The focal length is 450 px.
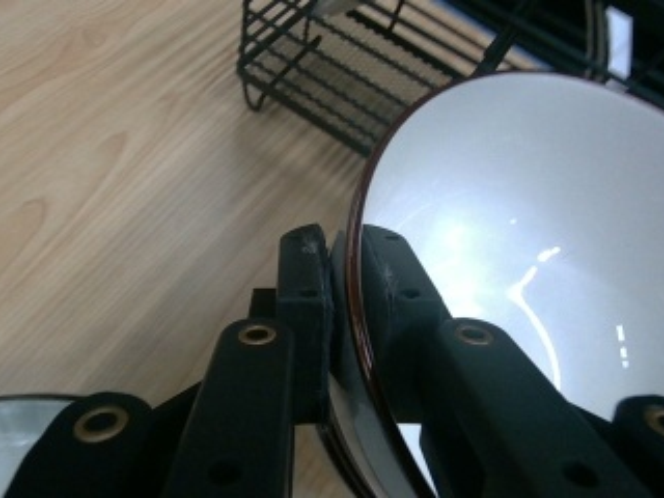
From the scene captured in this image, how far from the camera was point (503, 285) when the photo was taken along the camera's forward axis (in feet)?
0.614

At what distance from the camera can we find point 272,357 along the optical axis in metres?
0.067

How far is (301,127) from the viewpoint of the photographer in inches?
9.56

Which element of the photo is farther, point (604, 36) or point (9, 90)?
point (9, 90)

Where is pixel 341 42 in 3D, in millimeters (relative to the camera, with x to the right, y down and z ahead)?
(5, -125, 274)

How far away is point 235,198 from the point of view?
0.703ft

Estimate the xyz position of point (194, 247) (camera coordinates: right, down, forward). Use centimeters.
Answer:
(-6.2, 0.0, 19.8)

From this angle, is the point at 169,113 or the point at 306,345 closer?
the point at 306,345

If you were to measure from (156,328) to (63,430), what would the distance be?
13.0 centimetres

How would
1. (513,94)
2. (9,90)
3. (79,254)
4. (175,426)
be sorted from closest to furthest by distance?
(175,426)
(513,94)
(79,254)
(9,90)

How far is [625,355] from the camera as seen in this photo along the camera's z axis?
177mm

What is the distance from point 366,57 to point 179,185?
0.142 meters

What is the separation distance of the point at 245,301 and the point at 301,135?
0.322ft

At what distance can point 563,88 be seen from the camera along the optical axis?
6.16 inches

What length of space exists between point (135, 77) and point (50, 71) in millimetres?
42

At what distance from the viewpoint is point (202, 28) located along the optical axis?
10.16 inches

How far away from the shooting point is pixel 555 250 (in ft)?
0.614

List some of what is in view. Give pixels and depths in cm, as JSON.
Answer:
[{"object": "top white bowl", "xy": [561, 239], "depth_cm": 18.6}]
